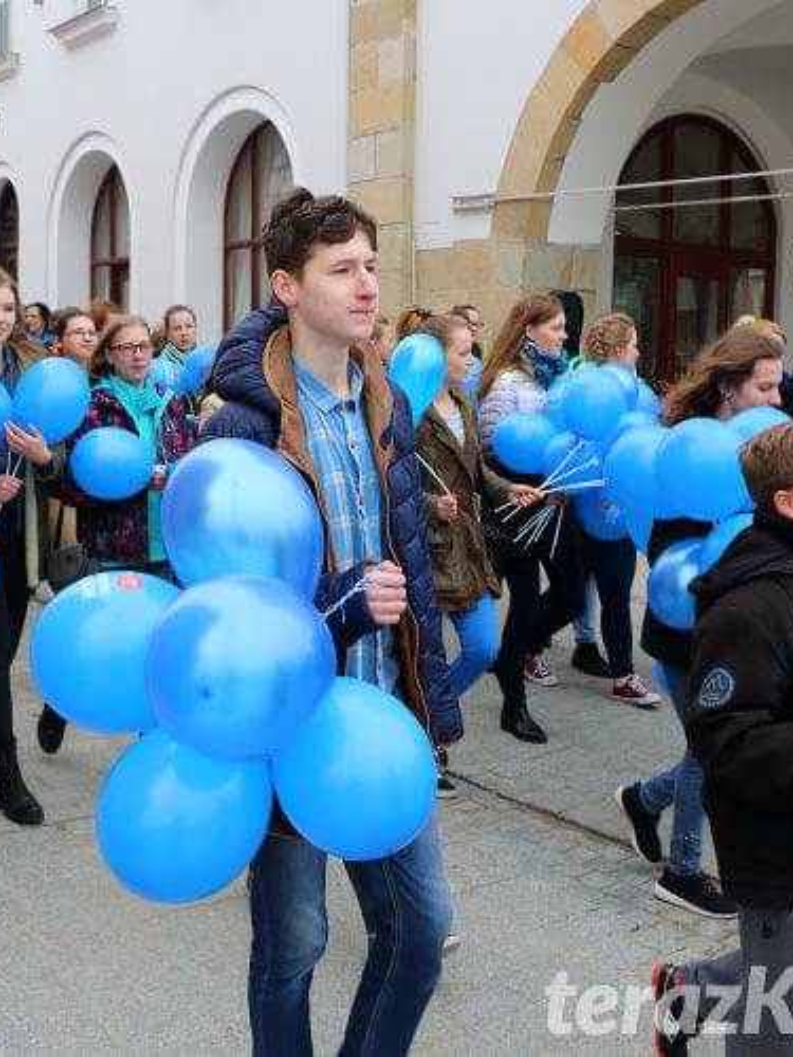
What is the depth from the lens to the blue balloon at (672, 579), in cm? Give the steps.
Edges: (691, 538), (678, 630)
Actual size across the line of sight ≈ 26.3 cm
Apparent size = √((691 − 678)² + (630 − 538)²) = 93 px
Focal length ≈ 1280 px
Distance from the camera = focal length × actual size ÷ apparent size = 1280 × 26.3 ÷ 93 = 362.0 cm
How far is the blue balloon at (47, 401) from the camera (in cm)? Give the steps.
Edges: (51, 356), (51, 446)
Actual size across the line of sight ≈ 32.0 cm
Apparent size = 446 − 356 = 90 px
Distance from the camera = focal length × actual size ÷ apparent size = 1280 × 32.0 ÷ 90 = 455.1 cm
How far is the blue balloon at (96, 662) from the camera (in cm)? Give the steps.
Edges: (111, 571), (111, 735)
Actual size across the line of sight ≈ 26.3 cm
Apparent size = 735 − 571 = 164 px
Distance from the camera = focal length × actual size ÷ apparent size = 1280 × 26.3 ÷ 164 = 205.3 cm
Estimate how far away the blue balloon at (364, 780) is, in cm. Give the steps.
Edges: (409, 710), (307, 842)
Actual size across the line of sight ≈ 25.8 cm
Apparent size = √((409 − 307)² + (842 − 710)²) = 167 px
Distance from the camera = focal length × actual size ÷ apparent size = 1280 × 25.8 ÷ 167 = 197.7 cm
